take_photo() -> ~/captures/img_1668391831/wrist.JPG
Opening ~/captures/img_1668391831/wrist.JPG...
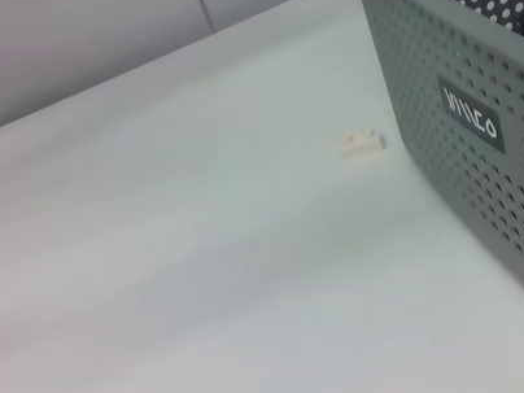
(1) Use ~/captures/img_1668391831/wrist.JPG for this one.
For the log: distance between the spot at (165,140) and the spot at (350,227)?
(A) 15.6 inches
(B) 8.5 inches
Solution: (B)
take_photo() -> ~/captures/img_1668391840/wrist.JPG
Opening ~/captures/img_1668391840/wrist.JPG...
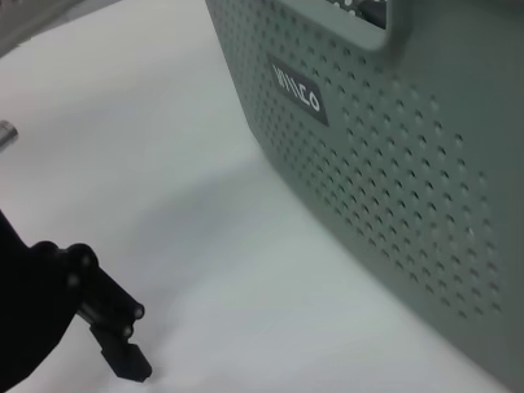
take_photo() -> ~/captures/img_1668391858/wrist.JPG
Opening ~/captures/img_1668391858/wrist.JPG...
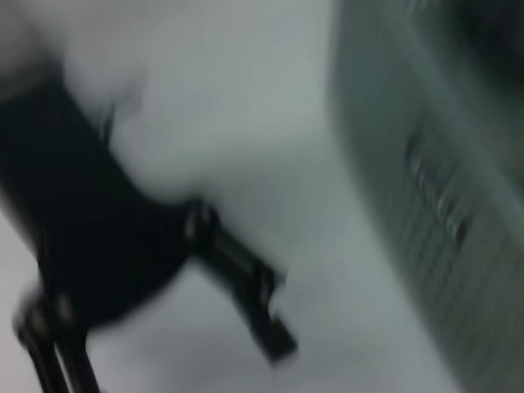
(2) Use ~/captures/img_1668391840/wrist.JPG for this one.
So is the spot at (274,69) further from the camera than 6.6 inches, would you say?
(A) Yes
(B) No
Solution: (A)
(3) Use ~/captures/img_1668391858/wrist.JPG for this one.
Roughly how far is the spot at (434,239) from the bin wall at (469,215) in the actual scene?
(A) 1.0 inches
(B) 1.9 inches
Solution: (B)
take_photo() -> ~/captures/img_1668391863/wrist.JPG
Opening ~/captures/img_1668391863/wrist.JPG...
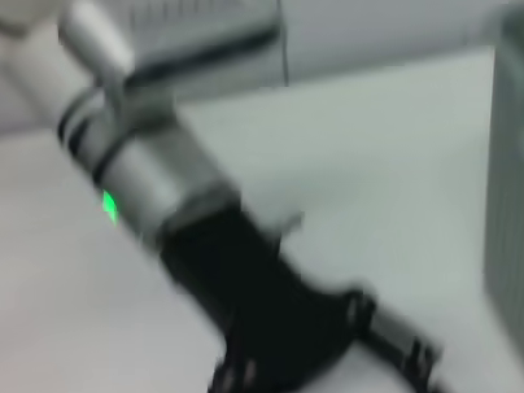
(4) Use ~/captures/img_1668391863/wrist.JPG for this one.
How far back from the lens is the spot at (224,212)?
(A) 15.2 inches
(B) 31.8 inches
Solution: (A)
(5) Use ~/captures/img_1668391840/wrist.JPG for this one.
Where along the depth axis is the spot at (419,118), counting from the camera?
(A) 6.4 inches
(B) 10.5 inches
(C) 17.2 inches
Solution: (B)
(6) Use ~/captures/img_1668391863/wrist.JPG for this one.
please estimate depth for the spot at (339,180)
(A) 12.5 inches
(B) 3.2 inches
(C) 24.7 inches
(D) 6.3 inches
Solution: (C)
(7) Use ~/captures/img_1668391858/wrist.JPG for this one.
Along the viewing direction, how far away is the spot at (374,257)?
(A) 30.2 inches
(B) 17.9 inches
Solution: (B)
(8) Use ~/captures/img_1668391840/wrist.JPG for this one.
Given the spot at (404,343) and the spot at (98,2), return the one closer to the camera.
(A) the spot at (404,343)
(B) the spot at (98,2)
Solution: (A)
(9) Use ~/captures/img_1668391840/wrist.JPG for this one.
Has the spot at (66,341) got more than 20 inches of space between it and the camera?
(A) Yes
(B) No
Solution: (B)
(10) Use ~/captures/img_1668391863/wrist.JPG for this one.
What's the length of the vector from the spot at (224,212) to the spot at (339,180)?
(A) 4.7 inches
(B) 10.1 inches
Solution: (B)
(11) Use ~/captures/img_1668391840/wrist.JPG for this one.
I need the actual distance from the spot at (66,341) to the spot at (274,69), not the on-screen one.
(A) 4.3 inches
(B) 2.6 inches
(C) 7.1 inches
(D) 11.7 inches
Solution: (C)
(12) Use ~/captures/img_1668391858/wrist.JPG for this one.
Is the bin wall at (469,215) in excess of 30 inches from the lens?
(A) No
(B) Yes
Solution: (A)
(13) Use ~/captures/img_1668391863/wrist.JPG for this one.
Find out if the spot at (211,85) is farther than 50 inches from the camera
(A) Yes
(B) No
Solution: (B)
